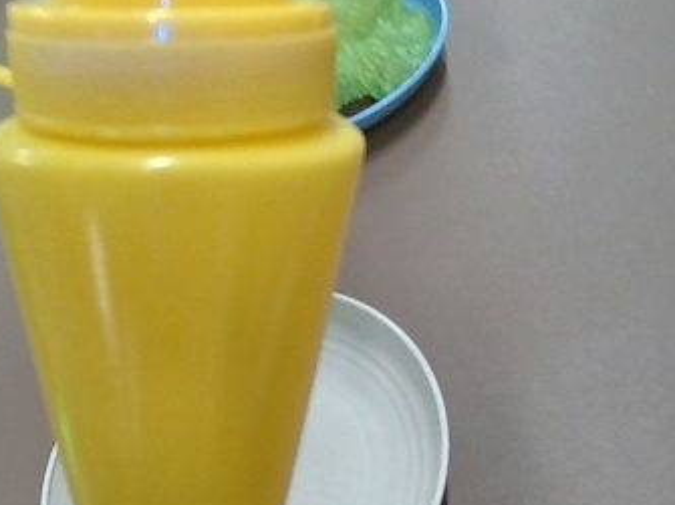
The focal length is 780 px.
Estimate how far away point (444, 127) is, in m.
0.483
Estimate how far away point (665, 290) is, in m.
0.369
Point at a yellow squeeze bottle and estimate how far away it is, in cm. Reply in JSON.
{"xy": [172, 161], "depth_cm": 6.6}
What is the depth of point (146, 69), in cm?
6.7
